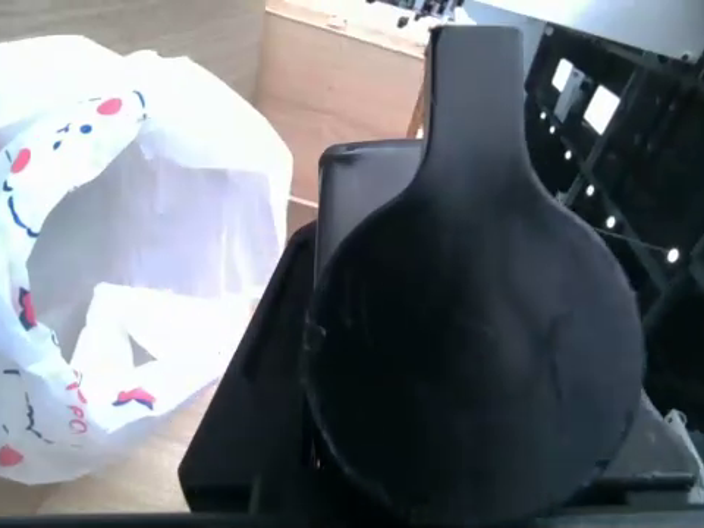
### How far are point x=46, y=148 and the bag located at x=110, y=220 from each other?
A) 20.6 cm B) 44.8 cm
A) 20.6 cm

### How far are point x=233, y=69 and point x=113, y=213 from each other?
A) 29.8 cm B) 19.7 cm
A) 29.8 cm

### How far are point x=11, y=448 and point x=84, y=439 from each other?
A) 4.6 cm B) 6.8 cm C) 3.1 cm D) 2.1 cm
B) 6.8 cm

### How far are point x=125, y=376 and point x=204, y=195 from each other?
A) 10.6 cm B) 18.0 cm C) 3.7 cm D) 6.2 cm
B) 18.0 cm

